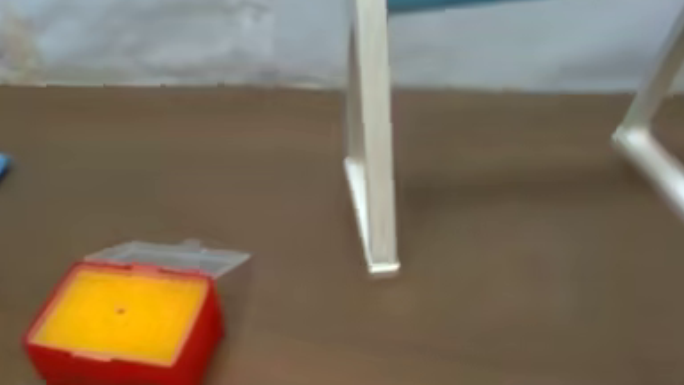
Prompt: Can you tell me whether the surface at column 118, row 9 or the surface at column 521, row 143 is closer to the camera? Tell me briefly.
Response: Closer: the surface at column 521, row 143

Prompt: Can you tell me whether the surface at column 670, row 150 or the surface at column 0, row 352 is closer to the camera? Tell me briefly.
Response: Closer: the surface at column 0, row 352

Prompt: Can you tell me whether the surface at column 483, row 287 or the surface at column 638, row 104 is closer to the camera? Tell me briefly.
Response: Closer: the surface at column 483, row 287

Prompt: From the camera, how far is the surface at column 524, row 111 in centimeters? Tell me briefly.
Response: Approximately 70.5 cm.

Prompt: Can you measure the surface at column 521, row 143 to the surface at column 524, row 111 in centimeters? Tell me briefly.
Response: Just about 6.7 cm.

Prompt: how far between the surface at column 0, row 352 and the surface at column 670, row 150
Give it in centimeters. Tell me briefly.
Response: About 66.2 cm, straight-line.

